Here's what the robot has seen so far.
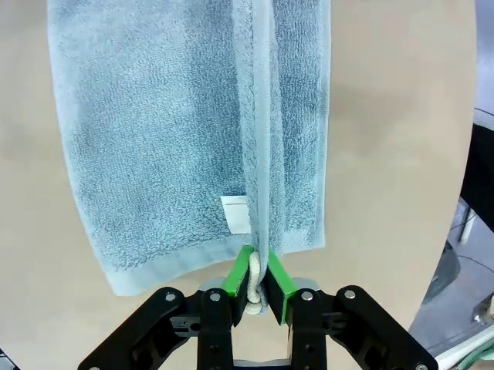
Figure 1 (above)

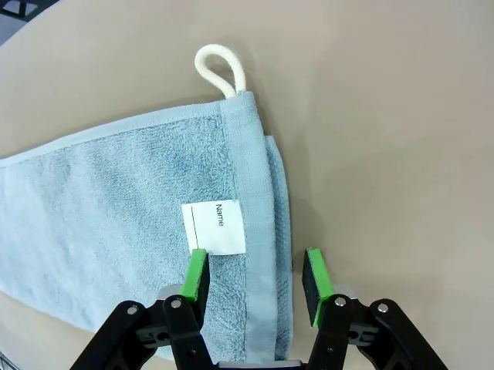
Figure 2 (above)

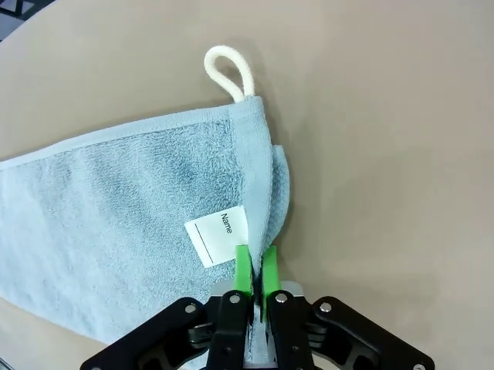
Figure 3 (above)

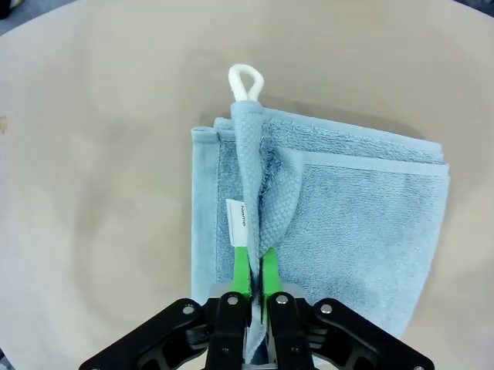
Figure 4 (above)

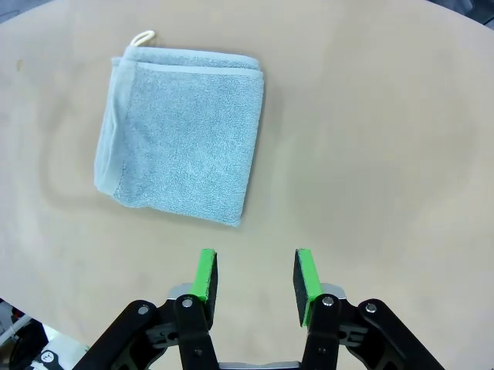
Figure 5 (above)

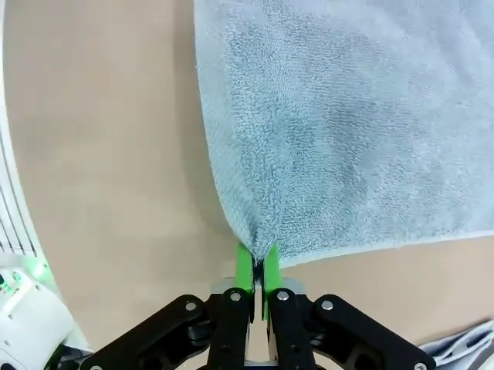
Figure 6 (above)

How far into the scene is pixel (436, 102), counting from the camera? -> 142mm
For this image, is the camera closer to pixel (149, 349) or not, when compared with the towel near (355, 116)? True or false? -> true
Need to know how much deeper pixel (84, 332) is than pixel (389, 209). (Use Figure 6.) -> 64mm
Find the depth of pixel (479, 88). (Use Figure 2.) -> 107mm
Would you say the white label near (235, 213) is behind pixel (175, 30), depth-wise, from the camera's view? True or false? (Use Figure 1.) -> true
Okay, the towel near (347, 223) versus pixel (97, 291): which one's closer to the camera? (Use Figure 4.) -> the towel near (347, 223)
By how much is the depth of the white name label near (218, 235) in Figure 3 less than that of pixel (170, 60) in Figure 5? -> 130mm
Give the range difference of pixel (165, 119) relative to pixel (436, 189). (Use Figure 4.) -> 36mm
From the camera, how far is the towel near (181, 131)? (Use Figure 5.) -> 300mm
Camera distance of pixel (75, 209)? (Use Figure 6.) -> 165mm
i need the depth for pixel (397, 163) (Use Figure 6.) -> 146mm
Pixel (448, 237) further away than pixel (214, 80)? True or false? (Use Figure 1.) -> true
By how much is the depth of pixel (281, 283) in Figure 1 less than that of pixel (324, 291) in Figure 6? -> 86mm
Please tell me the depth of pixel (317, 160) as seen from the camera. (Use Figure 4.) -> 157mm
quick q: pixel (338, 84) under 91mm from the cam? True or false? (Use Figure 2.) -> false
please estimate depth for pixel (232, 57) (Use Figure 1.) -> 141mm
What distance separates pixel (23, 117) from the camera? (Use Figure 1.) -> 139mm
